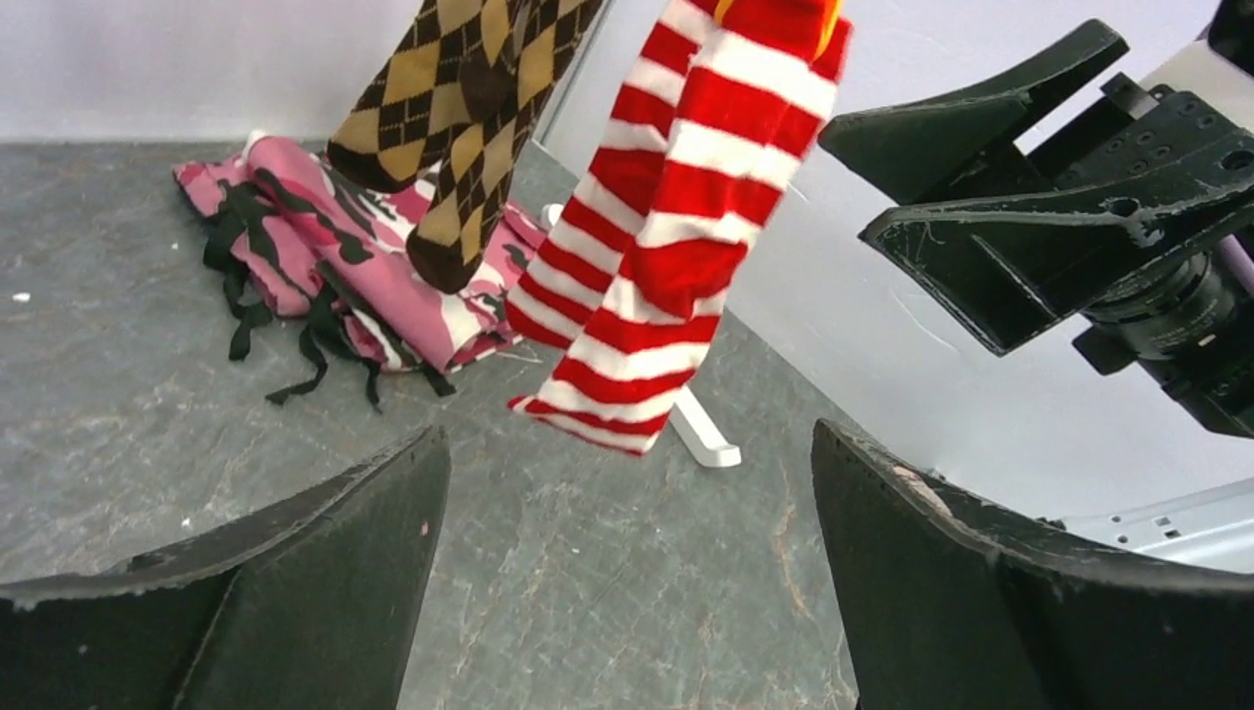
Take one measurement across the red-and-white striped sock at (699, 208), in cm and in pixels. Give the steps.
Real size ≈ 18.7 cm
Edge pixels: (578, 435), (783, 53)
Size in pixels = √((783 - 578)² + (435 - 53)²) = 434 px
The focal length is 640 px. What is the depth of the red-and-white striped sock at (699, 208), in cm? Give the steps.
Distance from the camera = focal length · real size / size in pixels = 640 · 18.7 / 434 = 27.6 cm
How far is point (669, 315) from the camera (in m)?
0.26
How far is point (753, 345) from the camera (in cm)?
81.2
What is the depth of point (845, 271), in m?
0.79
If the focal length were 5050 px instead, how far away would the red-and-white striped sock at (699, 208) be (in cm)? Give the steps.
Distance from the camera = focal length · real size / size in pixels = 5050 · 18.7 / 434 = 217.6 cm
